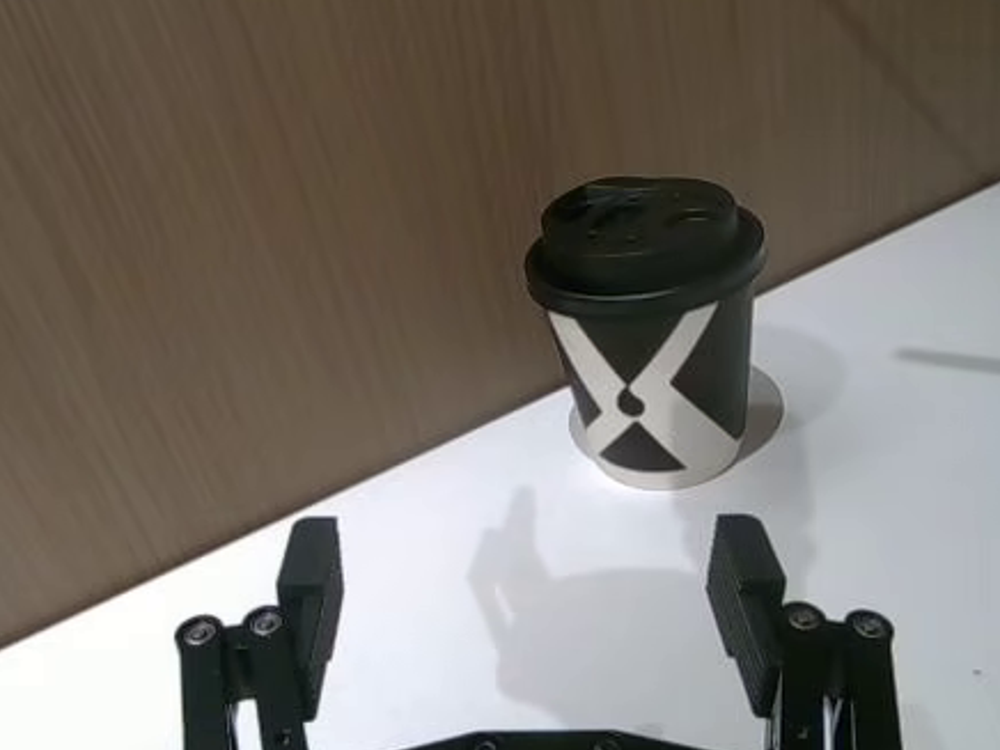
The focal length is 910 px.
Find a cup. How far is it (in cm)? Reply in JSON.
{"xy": [650, 345], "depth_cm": 31.4}
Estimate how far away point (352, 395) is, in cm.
39.6
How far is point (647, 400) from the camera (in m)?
0.331
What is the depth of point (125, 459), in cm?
36.0
